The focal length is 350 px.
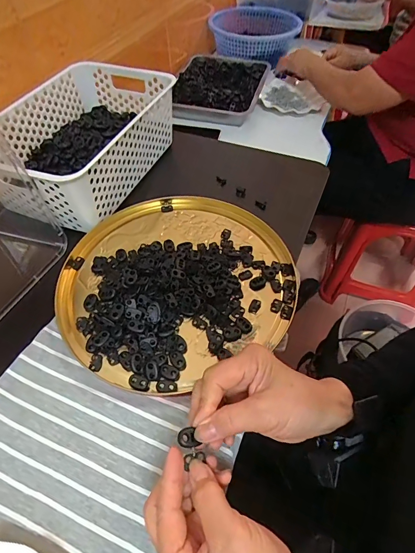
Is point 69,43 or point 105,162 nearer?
point 105,162

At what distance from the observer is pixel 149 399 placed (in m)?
0.357

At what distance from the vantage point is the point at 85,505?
30.1cm

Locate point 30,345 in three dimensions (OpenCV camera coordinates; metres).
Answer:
(-0.205, 0.080, 0.400)

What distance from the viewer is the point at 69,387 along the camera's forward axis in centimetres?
36.9

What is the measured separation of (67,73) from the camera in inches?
23.95

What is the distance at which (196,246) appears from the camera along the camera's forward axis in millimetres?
481

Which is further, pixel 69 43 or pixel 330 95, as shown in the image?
pixel 330 95

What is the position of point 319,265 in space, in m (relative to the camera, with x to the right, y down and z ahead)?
(0.514, -0.052, 1.583)

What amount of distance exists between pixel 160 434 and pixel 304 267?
53.98 inches

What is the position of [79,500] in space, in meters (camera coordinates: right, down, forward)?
(-0.112, 0.197, 0.303)

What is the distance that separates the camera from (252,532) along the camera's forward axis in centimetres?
22.4

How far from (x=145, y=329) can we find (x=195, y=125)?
2.346 ft

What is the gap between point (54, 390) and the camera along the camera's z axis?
0.367m

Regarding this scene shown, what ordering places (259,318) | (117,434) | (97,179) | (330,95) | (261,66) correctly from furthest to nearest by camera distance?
(261,66), (330,95), (97,179), (259,318), (117,434)

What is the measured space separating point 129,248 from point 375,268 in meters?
1.270

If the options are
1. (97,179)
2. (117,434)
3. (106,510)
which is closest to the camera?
(106,510)

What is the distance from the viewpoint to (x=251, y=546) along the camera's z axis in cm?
21.6

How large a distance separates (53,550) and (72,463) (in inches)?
2.50

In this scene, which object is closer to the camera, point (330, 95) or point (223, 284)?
point (223, 284)

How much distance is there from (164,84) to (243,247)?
0.333m

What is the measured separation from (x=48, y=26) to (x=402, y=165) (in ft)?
2.610

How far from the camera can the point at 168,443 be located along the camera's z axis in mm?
334
